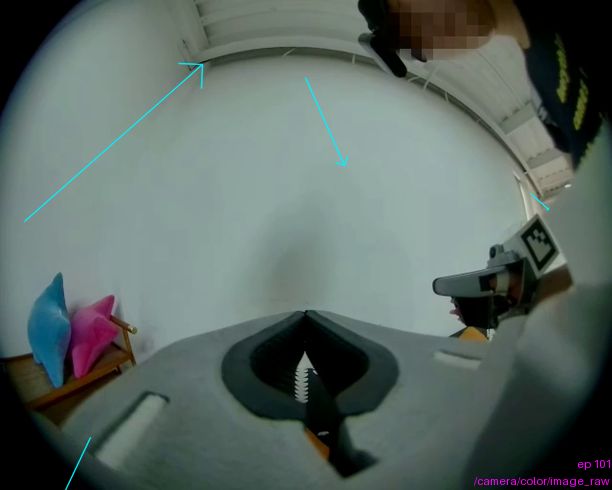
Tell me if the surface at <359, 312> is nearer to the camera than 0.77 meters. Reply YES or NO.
YES
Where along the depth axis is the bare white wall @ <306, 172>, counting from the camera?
Approximately 0.536 meters.
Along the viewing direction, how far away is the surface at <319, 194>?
0.529 meters or so.
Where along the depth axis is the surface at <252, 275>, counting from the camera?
Roughly 0.484 meters.
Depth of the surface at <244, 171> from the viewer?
0.519 meters or so.
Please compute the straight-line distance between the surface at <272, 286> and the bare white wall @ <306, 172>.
Best guess: 0.450 meters.
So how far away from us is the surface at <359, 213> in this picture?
About 0.532 meters.
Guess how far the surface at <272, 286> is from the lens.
0.485 meters, roughly.
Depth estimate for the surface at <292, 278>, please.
The camera is 0.492 meters from the surface at <292, 278>.
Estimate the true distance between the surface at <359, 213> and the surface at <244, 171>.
approx 0.484 meters
